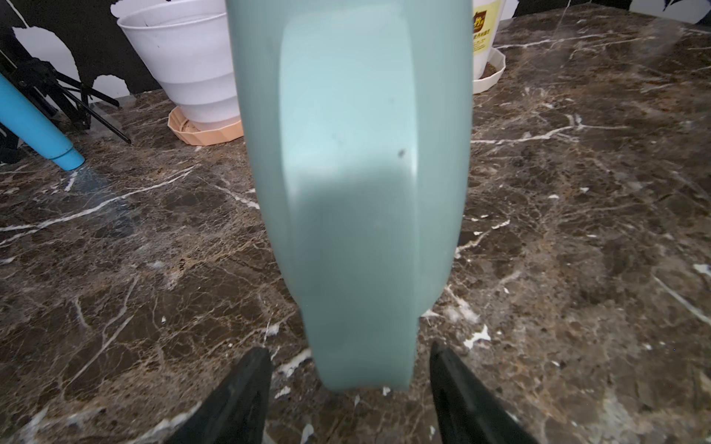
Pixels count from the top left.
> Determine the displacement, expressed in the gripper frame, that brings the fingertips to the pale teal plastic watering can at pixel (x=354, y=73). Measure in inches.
0.0 inches right, 3.5 inches up, 0.1 inches back
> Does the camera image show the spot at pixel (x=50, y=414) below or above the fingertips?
below
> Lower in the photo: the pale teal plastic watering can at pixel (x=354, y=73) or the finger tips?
the finger tips
